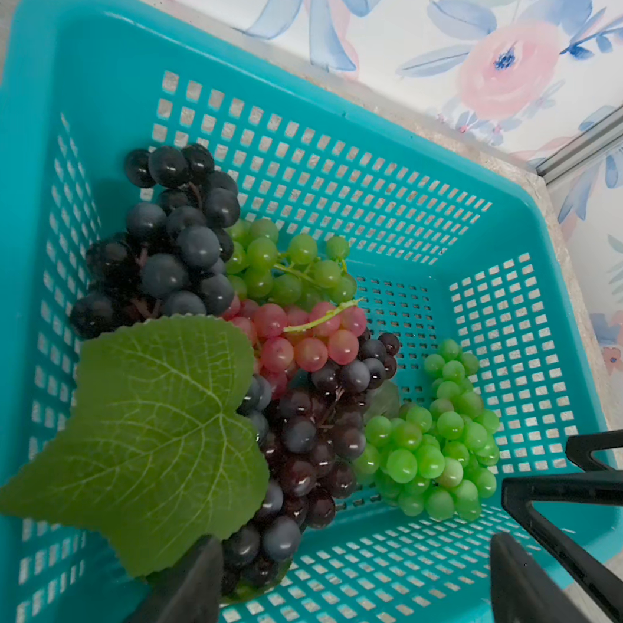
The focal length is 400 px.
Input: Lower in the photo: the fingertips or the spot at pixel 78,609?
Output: the spot at pixel 78,609
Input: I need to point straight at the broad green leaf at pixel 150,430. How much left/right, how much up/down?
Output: 0.063 m left, 0.008 m up
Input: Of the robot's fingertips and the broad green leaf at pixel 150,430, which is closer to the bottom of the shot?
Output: the robot's fingertips
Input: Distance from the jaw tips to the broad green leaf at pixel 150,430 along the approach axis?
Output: approx. 0.031 m
